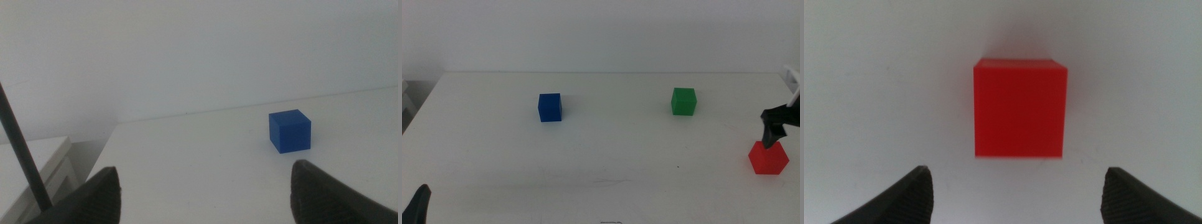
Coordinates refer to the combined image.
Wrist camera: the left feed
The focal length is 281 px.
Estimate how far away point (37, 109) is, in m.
0.61
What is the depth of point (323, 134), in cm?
47.8
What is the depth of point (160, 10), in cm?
54.4
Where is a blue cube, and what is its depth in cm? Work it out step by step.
Pixel: (290, 130)
Opposite edges: (269, 134), (311, 128)
Span in the image = sqrt((311 - 269)**2 + (134 - 128)**2) = 42 px
Physical span ~ 6.6 cm
Distance = focal length * physical span / span in the image = 281 * 6.6 / 42 = 44.2 cm
